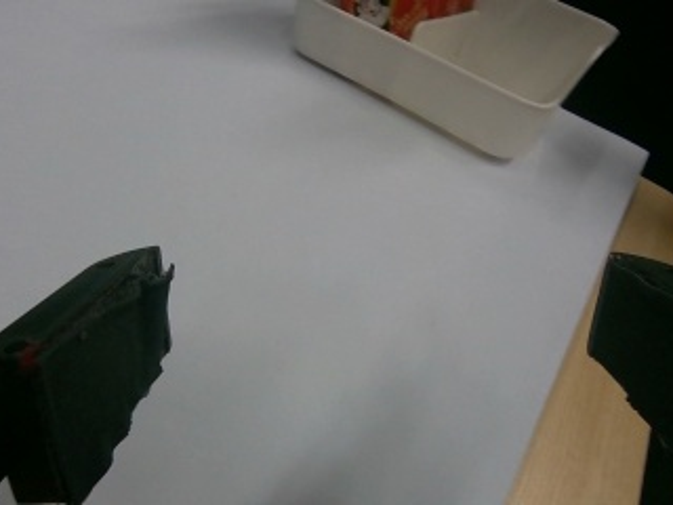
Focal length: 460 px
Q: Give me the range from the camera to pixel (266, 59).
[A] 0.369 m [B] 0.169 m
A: A
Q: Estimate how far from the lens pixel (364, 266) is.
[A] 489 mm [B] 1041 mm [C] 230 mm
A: C
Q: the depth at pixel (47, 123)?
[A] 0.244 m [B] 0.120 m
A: A
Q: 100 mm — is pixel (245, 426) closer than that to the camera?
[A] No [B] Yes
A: A
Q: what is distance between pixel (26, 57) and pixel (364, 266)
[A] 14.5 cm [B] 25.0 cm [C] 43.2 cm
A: B
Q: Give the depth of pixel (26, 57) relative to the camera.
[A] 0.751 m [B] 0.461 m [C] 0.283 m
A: C
